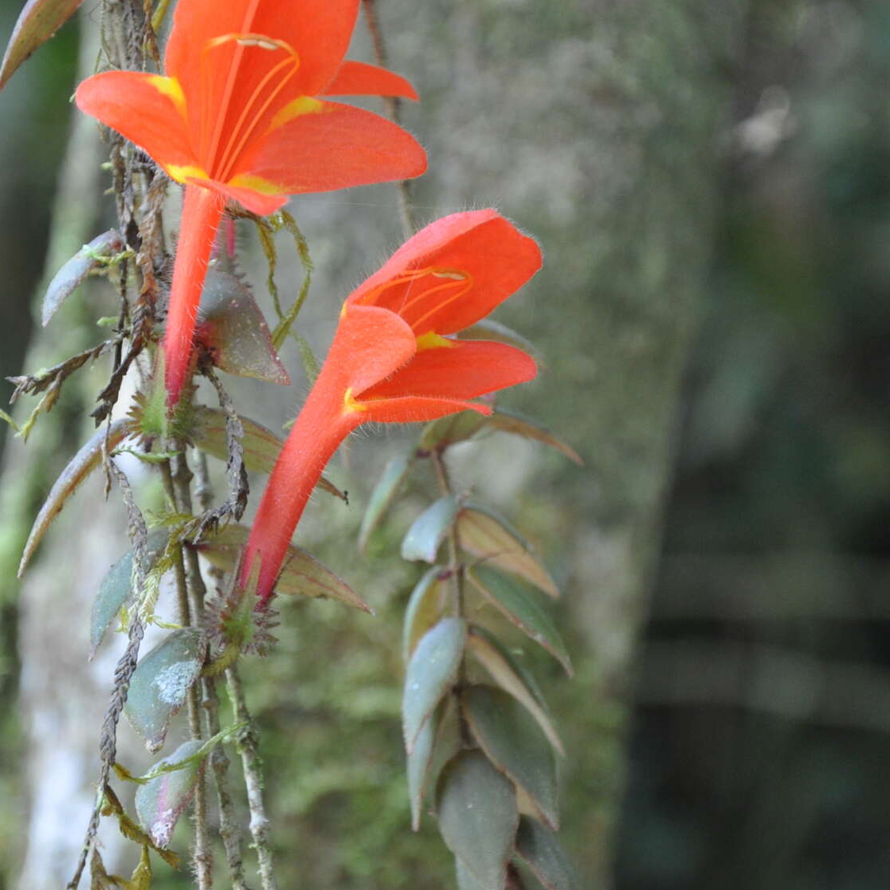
The distance from the stamen at <237, 59> to the hairy flower tube at <257, 99> is 7mm.
The camera depth at the green leaf at <291, 573> is 263mm.
distance from the green leaf at <291, 573> to the flower petal at <265, 9> is roughly 76mm
Looking through the camera, point <328, 410> is about 252mm away.
As far as I can tell, the hairy flower tube at <257, 99> is 245mm from the camera.
From where the picture was taken, the stamen at <237, 59> is about 239mm away.
